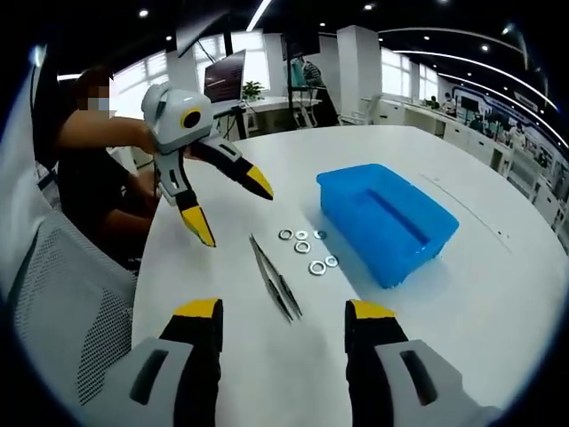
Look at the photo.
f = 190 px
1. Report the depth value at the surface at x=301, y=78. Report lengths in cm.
Roughly 138.8 cm from the viewpoint.
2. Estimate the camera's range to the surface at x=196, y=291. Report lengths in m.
The surface at x=196, y=291 sits about 0.179 m away.
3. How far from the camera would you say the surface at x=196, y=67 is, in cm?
The depth is 261.6 cm.
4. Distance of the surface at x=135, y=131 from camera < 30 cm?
Yes.
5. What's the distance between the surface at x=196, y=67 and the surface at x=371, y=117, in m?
approx 3.558 m
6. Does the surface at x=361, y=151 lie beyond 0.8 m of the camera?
No.
